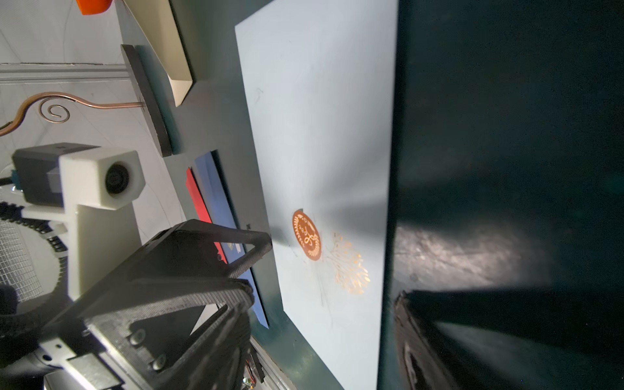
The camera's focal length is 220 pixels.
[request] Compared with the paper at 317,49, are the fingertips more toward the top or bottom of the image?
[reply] Bottom.
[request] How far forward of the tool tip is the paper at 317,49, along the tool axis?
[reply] 4.3 centimeters.
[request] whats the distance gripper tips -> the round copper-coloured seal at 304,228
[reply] 5.1 centimeters.
